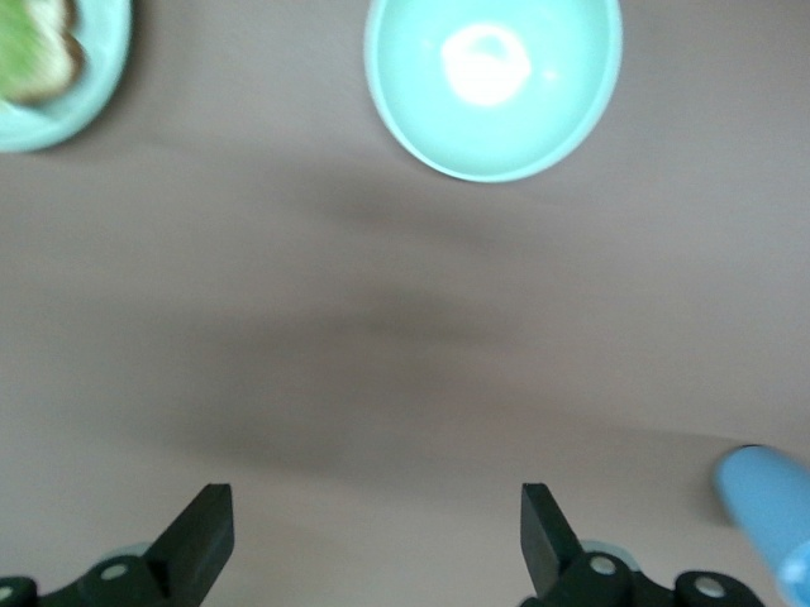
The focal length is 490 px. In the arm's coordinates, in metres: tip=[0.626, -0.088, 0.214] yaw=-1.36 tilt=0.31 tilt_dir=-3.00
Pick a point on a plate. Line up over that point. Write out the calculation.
Plate: at (29, 127)
Where the gripper would land: (400, 278)
Gap right in the image ≈ -0.244 m
Gap up in the image ≈ 0.113 m
Image right, in the arm's axes = (cos(yaw), sin(yaw)) = (cos(-1.36), sin(-1.36)) = (0.209, -0.978)
Image up, in the arm's axes = (-sin(yaw), cos(yaw)) = (0.978, 0.209)
Move = gap right * image right + gap up * image up = -0.244 * (0.209, -0.978) + 0.113 * (0.978, 0.209) = (0.060, 0.262) m
Target = tip + move = (0.626, -0.088) + (0.060, 0.262) = (0.686, 0.174) m
Distance to move = sqrt(0.060^2 + 0.262^2) = 0.269 m
Already lined up (within 0.02 m)? 0.269 >= 0.02, so no
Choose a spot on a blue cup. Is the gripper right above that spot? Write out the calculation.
Blue cup: at (763, 486)
Where the gripper would land: (400, 278)
Gap right in the image ≈ 0.273 m
Gap up in the image ≈ -0.149 m
Image right, in the arm's axes = (cos(yaw), sin(yaw)) = (cos(-1.36), sin(-1.36)) = (0.209, -0.978)
Image up, in the arm's axes = (-sin(yaw), cos(yaw)) = (0.978, 0.209)
Move = gap right * image right + gap up * image up = 0.273 * (0.209, -0.978) + (-0.149) * (0.978, 0.209) = (-0.089, -0.298) m
Target = tip + move = (0.626, -0.088) + (-0.089, -0.298) = (0.537, -0.386) m
Distance to move = sqrt((-0.089)^2 + (-0.298)^2) = 0.311 m
Lined up (within 0.02 m)? 0.311 >= 0.02, so no
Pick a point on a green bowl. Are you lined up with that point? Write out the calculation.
Green bowl: at (490, 89)
Where the gripper would land: (400, 278)
Gap right in the image ≈ 0.060 m
Gap up in the image ≈ 0.129 m
Image right, in the arm's axes = (cos(yaw), sin(yaw)) = (cos(-1.36), sin(-1.36)) = (0.209, -0.978)
Image up, in the arm's axes = (-sin(yaw), cos(yaw)) = (0.978, 0.209)
Move = gap right * image right + gap up * image up = 0.060 * (0.209, -0.978) + 0.129 * (0.978, 0.209) = (0.139, -0.032) m
Target = tip + move = (0.626, -0.088) + (0.139, -0.032) = (0.765, -0.120) m
Distance to move = sqrt(0.139^2 + (-0.032)^2) = 0.143 m
Lined up (within 0.02 m)? 0.143 >= 0.02, so no
